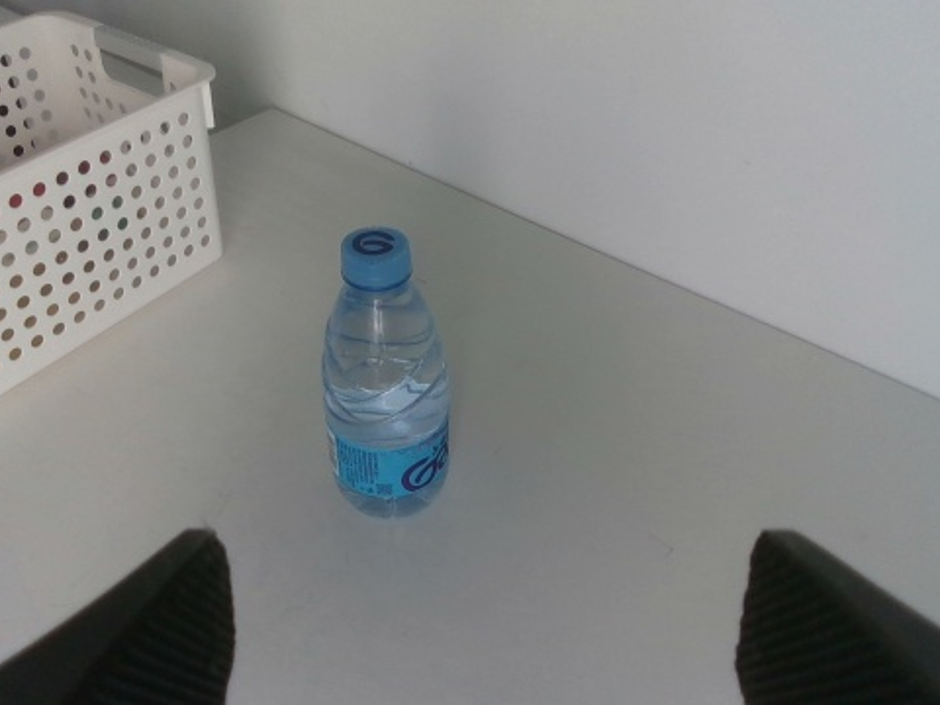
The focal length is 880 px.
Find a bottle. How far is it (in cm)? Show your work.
Pixel: (388, 382)
Edges: (321, 376), (448, 367)
Span in pixels = √((448 - 321)² + (376 - 367)²) = 127 px
Physical span ≈ 6.5 cm
Distance from the camera = focal length × physical span / span in pixels = 880 × 6.5 / 127 = 45.0 cm
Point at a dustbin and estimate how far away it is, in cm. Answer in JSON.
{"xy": [14, 216], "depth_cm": 50.7}
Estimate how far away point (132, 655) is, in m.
0.09
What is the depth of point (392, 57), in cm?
72.6
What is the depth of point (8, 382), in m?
0.57
